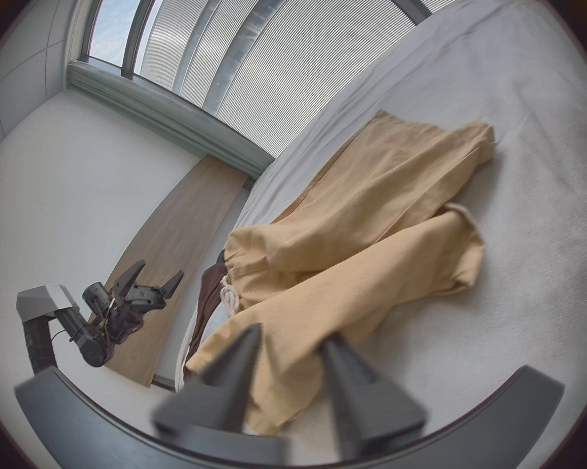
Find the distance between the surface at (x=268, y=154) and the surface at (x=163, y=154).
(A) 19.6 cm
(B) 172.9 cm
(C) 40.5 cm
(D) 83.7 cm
(D) 83.7 cm
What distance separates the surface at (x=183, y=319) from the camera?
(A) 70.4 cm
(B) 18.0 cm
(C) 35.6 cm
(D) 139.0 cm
(A) 70.4 cm
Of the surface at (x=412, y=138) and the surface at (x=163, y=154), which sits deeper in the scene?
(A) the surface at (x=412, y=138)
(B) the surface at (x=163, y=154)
(B) the surface at (x=163, y=154)
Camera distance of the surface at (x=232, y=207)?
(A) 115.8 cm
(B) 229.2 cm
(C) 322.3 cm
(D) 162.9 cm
(A) 115.8 cm
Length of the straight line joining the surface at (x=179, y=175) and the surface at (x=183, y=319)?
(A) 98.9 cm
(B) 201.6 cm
(A) 98.9 cm
